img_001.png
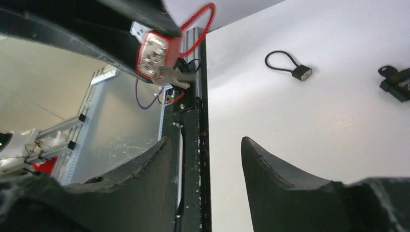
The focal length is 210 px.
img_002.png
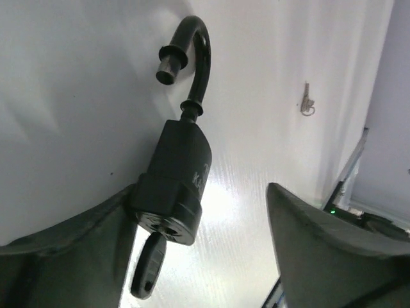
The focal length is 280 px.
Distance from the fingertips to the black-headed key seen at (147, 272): 5.0 centimetres.
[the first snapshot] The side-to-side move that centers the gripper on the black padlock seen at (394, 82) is 34.0 centimetres to the right.
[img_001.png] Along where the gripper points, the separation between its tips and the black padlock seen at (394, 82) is 20.3 centimetres.
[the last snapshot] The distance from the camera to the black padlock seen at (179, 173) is 12.0 centimetres.
